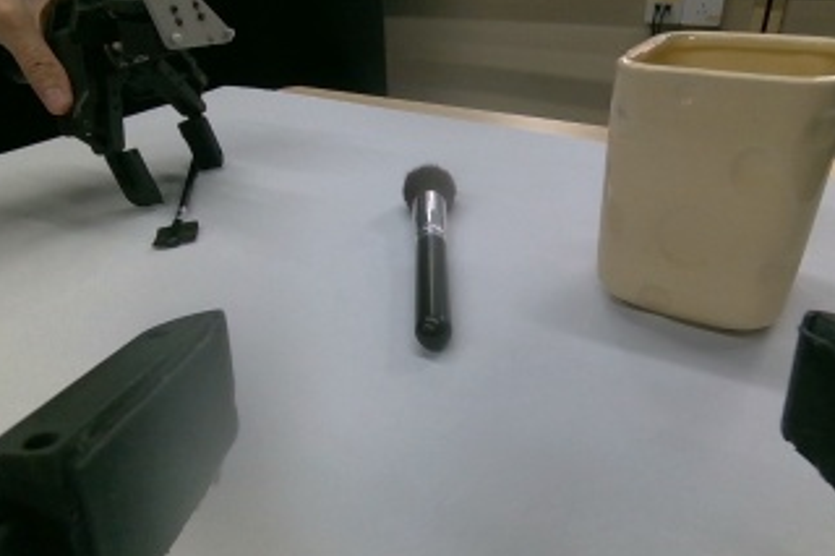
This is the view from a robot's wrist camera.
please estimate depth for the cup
7.7 inches
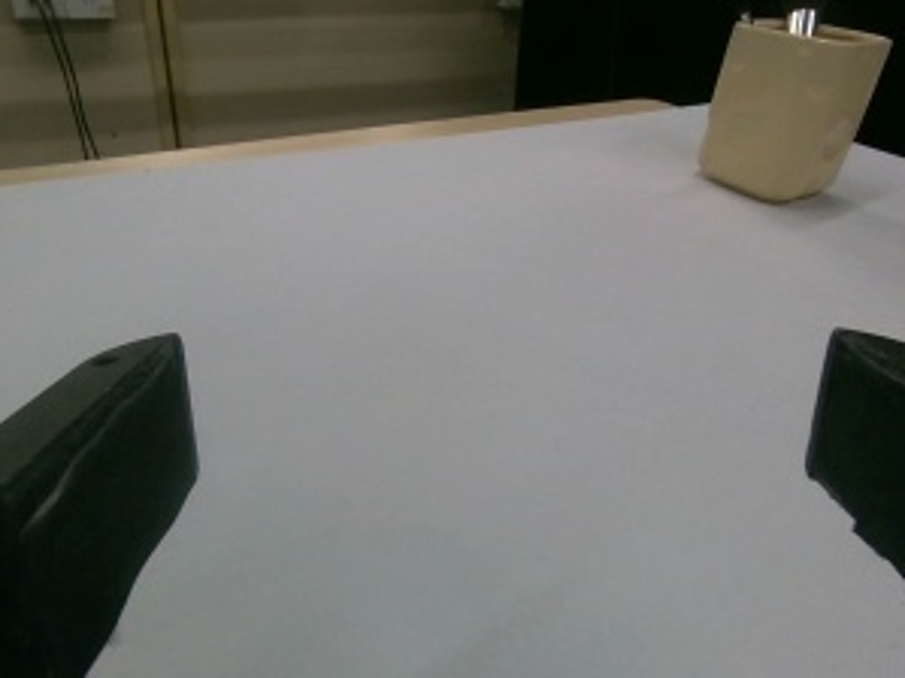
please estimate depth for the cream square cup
16.5 inches
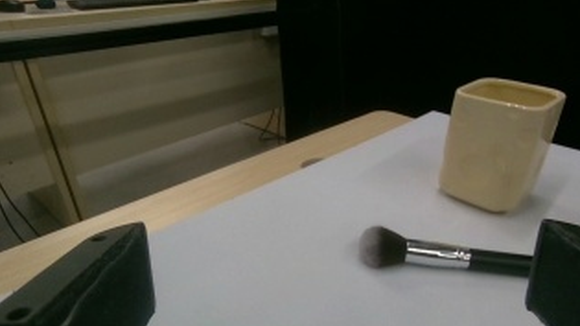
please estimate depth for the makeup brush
12.5 inches
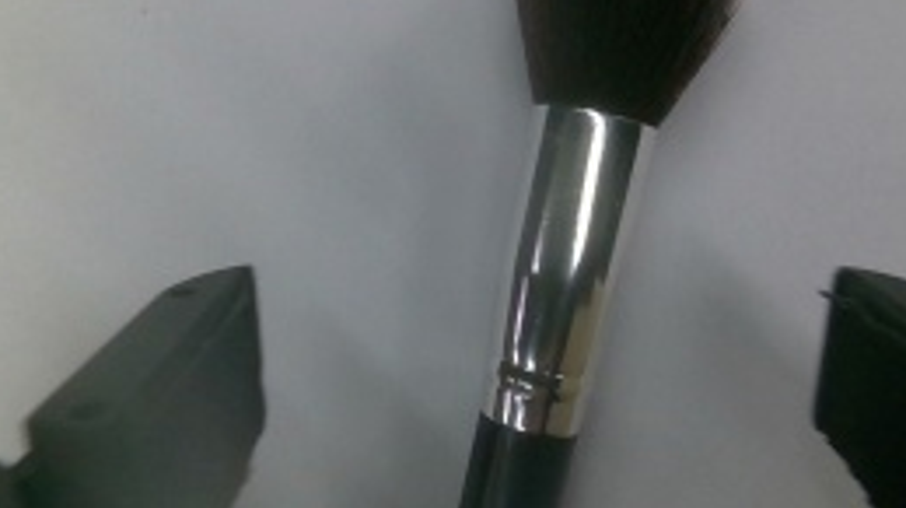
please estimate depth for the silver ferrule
4.5 inches
